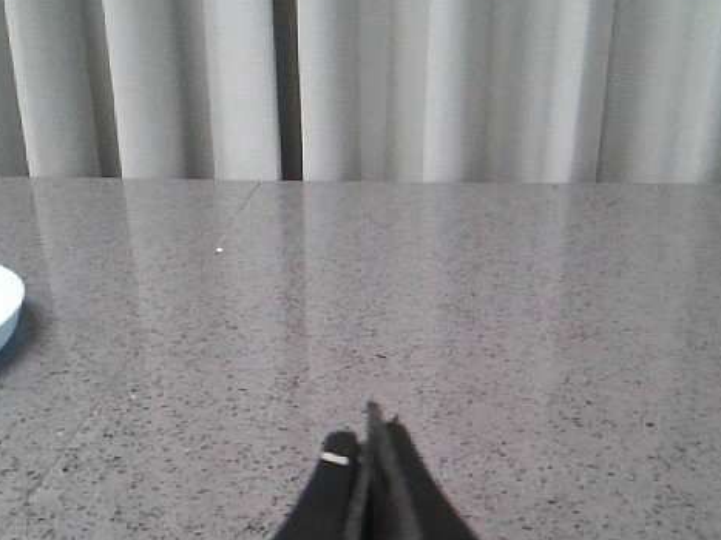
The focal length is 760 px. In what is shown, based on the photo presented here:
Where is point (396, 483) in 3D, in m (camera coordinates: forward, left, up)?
(0.093, -0.004, -0.026)

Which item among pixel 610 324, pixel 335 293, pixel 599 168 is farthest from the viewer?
pixel 599 168

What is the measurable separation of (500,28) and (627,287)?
1.001 feet

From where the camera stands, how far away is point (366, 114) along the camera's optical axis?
700mm

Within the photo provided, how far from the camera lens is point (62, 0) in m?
0.692

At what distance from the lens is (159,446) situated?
30.3cm

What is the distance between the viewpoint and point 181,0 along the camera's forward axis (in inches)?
27.39

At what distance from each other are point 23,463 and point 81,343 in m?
0.106

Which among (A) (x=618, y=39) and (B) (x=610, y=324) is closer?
(B) (x=610, y=324)

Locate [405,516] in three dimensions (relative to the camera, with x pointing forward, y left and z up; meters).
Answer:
(0.086, -0.005, -0.028)

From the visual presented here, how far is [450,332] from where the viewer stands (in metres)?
0.403

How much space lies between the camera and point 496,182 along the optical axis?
71.6 cm

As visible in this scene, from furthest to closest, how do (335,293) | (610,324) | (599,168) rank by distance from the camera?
(599,168) → (335,293) → (610,324)

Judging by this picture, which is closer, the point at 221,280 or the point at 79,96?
the point at 221,280

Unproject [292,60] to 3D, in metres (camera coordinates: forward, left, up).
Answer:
(0.694, 0.062, 0.190)

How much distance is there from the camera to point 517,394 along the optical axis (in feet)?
1.122

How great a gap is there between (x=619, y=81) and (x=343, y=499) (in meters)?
0.670

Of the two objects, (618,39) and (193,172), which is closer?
(618,39)

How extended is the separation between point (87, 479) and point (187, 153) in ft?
1.682

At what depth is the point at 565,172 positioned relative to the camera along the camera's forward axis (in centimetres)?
69.4

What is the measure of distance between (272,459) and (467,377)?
0.106 metres

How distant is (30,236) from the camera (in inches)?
22.00

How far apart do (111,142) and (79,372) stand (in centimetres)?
43.5
